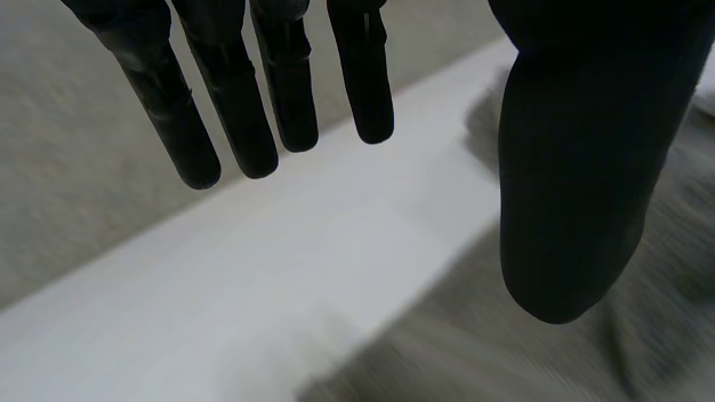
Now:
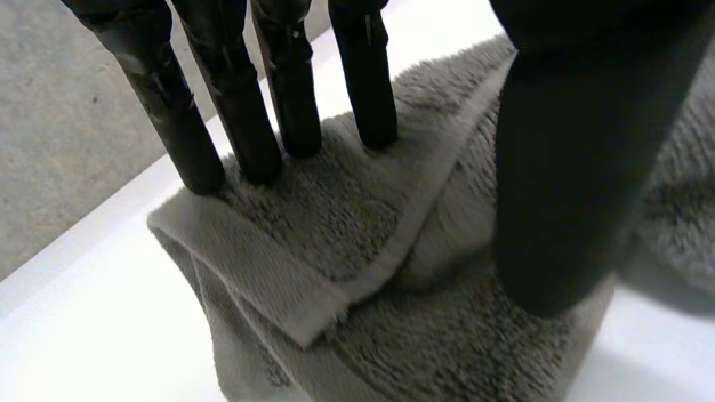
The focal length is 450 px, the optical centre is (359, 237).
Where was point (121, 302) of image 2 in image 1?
[112, 352]
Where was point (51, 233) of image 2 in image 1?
[69, 267]
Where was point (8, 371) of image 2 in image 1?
[16, 391]
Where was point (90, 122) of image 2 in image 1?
[119, 183]
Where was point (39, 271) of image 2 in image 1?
[52, 301]
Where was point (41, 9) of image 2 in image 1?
[100, 95]
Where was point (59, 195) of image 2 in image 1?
[82, 238]
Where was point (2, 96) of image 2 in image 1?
[55, 157]
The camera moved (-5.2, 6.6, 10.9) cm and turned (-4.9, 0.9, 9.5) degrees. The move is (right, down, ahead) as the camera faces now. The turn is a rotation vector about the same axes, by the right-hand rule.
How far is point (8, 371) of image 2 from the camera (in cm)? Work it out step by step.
Same point in image 1: (16, 391)
Lens distortion: small
Corrected for the turn = (16, 391) rotated by (4.9, -0.9, -9.5) degrees = (42, 404)
Disparity in x = 42 - 8 = 34 px
Pixels from centre = 42 - 359 = -317 px
Depth = (focal length * move right - pixels from centre * move ahead) / disparity = (450 * (-5.2) - (-317) * 10.9) / 34 = (-2340 - (-3455.3)) / 34 = 1115.3 / 34 = 32.8 cm
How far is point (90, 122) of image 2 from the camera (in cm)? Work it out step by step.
Same point in image 1: (119, 183)
Lens distortion: small
Corrected for the turn = (119, 183) rotated by (4.9, -0.9, -9.5) degrees = (98, 185)
Disparity in y = 185 - 122 = 63 px
Pixels from centre = 185 - 237 = -52 px
Depth = (focal length * move down - pixels from centre * move ahead) / disparity = (450 * 6.6 - (-52) * 10.9) / 63 = (2970 - (-566.8)) / 63 = 3536.8 / 63 = 56.1 cm
